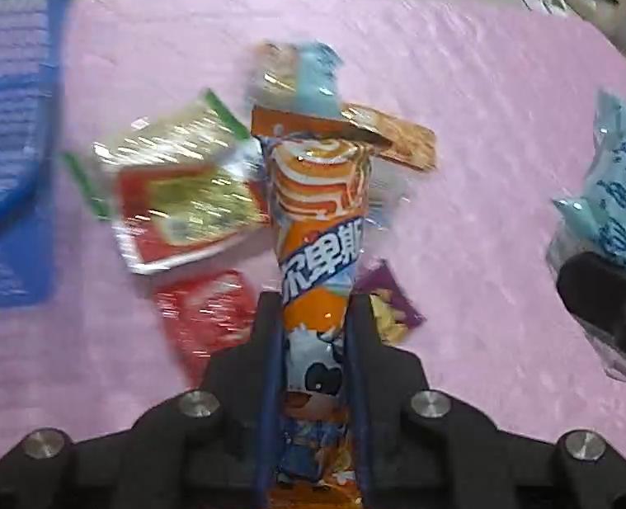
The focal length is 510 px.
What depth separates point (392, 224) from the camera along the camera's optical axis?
380 mm

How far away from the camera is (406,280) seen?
356 millimetres

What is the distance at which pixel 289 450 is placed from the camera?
0.102 meters

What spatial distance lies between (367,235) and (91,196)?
7.88 inches

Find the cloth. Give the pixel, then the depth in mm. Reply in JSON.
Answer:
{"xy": [468, 83], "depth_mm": 495}

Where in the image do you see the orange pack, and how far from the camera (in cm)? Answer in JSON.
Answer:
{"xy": [316, 248], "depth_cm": 10.5}

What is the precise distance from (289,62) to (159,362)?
26.1 cm

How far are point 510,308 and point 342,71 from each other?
0.267 metres

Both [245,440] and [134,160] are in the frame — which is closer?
[245,440]

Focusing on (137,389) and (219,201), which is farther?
(219,201)

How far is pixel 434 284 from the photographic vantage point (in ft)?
1.181

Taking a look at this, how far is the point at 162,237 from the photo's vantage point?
1.042ft

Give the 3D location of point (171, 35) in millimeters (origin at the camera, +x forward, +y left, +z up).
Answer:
(436, 136, 206)

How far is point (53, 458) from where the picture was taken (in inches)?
2.63

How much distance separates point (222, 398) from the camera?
8.5 cm

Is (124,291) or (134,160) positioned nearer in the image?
(124,291)

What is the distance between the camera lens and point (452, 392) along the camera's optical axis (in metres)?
0.317

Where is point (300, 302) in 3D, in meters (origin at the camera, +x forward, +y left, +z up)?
(0.103, 0.002, -0.010)

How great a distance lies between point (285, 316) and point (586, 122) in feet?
1.789
